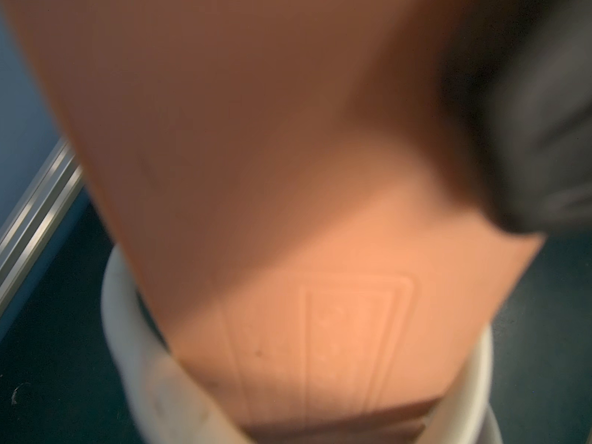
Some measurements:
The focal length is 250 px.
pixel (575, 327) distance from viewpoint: 27.9 cm
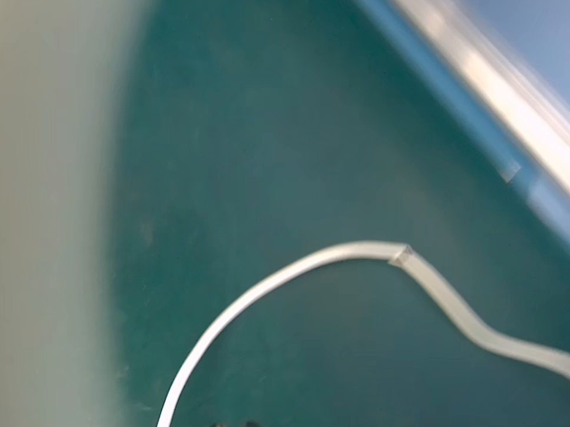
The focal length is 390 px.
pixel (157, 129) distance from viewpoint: 38.3 cm
